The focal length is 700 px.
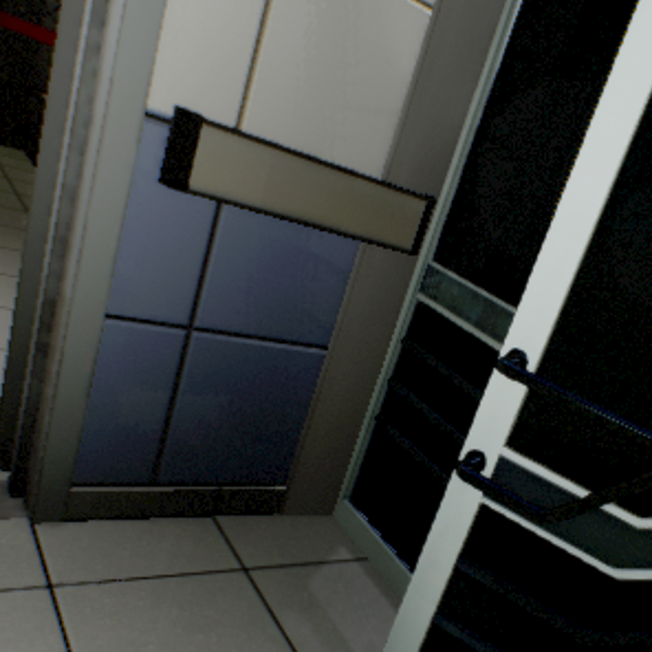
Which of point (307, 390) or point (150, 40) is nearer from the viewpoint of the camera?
point (150, 40)

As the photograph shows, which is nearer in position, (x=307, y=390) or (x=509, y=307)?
(x=509, y=307)

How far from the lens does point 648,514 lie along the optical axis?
1164 mm

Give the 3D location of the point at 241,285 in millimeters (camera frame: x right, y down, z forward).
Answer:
(-217, -99, 2091)

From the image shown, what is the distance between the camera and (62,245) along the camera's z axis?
1.97 metres

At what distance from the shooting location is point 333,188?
2.05 metres

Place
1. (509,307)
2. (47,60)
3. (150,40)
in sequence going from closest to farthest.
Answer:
1. (150,40)
2. (509,307)
3. (47,60)

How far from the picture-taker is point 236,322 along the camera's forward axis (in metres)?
2.12

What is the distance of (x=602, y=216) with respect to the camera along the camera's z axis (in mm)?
1218

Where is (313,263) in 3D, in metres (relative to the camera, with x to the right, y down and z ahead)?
(-0.02, -0.17, 2.16)

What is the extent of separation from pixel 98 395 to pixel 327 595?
84cm

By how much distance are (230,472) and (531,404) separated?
49.3 inches

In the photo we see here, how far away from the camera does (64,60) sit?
196 centimetres

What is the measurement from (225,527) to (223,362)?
0.54 metres

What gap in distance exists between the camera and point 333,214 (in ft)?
6.80

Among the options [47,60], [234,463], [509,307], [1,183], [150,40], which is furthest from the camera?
[47,60]

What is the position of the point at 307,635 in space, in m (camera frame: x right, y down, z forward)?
(-0.05, 0.84, 1.85)

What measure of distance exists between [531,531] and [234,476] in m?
1.22

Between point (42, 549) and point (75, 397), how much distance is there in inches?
16.1

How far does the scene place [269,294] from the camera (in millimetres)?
2136

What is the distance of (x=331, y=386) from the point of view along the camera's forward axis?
231 centimetres

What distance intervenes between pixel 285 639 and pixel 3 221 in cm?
392

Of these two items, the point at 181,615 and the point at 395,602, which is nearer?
the point at 181,615
